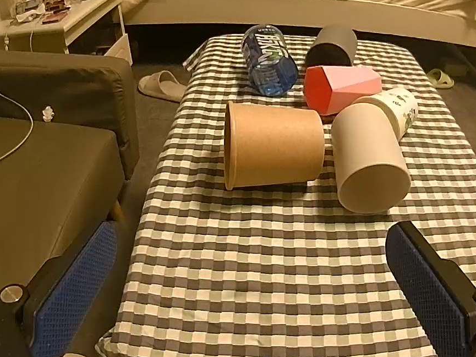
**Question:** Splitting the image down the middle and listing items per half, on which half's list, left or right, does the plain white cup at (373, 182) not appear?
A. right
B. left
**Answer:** B

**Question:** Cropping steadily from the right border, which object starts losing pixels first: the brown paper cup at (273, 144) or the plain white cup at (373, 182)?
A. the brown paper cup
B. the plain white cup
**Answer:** B

